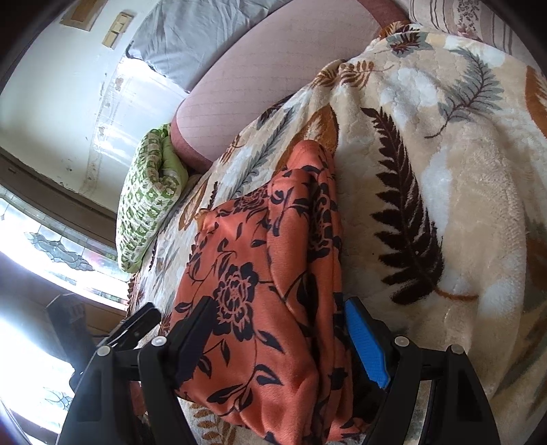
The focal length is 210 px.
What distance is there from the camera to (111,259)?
99.5 centimetres

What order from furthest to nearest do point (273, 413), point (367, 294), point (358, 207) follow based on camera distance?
1. point (358, 207)
2. point (367, 294)
3. point (273, 413)

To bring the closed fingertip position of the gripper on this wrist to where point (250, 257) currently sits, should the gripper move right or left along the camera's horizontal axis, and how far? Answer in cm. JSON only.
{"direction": "left", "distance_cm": 2.2}

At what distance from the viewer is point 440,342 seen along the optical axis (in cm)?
8.2

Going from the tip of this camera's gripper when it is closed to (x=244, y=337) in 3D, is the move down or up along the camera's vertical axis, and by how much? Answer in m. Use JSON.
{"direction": "down", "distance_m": 0.034}

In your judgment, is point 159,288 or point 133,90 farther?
point 133,90

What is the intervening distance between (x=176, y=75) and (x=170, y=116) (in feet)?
3.945

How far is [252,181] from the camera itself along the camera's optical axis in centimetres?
33.7

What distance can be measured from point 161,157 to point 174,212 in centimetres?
21.2

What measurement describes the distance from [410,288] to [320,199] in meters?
0.093

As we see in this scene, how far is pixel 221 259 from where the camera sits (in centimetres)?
21.3

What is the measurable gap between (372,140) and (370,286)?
5.95 inches

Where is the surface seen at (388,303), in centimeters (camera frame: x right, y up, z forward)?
(7.7, -4.3, 12.5)

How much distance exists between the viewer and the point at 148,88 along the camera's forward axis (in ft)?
3.823

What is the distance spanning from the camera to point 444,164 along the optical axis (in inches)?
3.80

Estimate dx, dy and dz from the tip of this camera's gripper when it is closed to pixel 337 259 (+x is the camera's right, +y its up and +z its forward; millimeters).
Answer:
(38, 24, 0)

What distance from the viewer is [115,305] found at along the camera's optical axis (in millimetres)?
910

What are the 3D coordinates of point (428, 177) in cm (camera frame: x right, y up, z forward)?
(10.2, 4.3, 11.1)

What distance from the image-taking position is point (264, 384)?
10.4 cm

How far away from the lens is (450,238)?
9.2cm

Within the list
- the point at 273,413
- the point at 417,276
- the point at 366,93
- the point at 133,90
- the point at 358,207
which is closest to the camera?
the point at 273,413

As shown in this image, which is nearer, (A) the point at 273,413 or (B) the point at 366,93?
(A) the point at 273,413

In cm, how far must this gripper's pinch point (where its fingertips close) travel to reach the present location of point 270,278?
1.5

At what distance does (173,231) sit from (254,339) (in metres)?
0.527

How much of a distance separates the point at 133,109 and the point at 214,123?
1500 mm

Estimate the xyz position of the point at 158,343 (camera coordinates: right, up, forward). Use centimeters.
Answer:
(-4.9, -4.3, 6.9)
